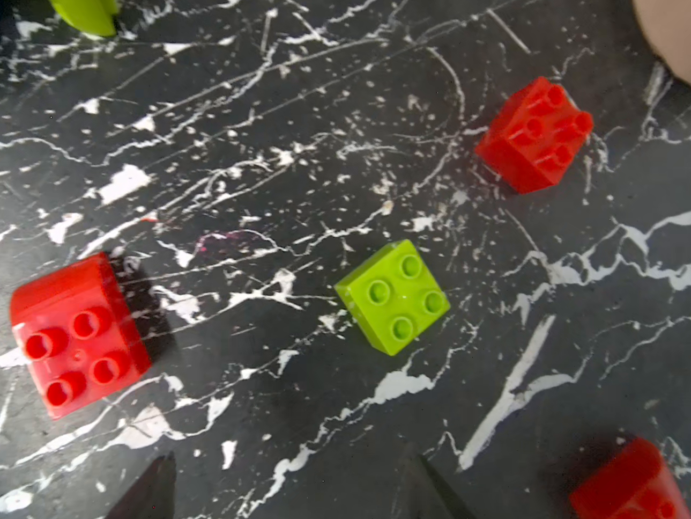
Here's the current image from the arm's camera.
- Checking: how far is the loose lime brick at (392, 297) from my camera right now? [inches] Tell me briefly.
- I'd say 5.8 inches.
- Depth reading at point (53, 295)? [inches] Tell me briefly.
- I'd estimate 4.4 inches.
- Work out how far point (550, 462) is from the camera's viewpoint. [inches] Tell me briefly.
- I'd estimate 7.4 inches.
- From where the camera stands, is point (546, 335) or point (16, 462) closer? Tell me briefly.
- The nearer one is point (16, 462).
